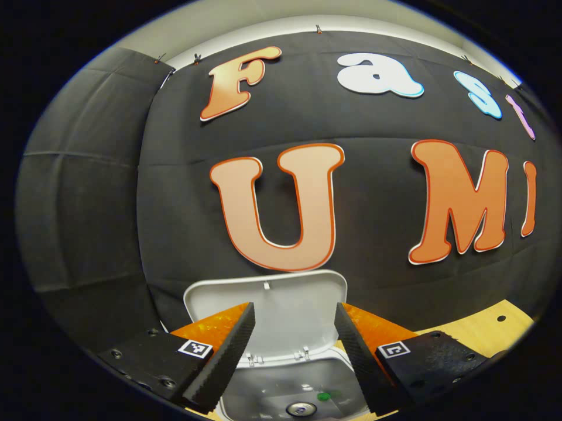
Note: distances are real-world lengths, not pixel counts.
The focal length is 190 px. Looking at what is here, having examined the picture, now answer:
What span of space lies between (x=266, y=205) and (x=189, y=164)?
0.32m

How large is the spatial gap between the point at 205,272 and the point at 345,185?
20.17 inches

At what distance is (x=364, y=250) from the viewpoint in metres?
0.44

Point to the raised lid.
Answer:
[283, 316]

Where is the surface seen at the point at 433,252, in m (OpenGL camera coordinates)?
(0.413, -0.129, -0.374)

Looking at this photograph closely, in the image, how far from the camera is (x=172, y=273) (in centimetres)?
53.4

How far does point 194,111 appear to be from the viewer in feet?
1.77

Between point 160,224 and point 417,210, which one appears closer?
point 417,210

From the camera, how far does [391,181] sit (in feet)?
1.30

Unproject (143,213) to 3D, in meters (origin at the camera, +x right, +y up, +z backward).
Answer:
(-0.461, -0.007, -0.506)

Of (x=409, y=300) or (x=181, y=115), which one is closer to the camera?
(x=409, y=300)

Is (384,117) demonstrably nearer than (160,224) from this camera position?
Yes

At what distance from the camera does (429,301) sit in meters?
0.39

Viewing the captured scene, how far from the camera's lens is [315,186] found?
0.44 meters

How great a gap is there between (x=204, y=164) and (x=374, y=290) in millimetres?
666

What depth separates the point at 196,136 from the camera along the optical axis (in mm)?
546

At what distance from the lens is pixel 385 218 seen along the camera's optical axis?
0.41 metres

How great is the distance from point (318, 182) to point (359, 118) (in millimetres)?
222
